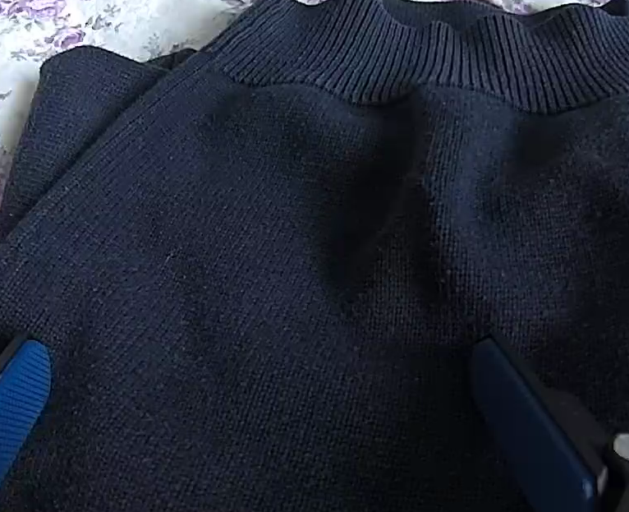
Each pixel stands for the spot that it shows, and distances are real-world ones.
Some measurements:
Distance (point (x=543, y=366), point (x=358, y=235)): 6.2 centimetres
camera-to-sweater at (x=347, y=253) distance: 13.4 centimetres
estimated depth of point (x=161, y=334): 11.9 centimetres
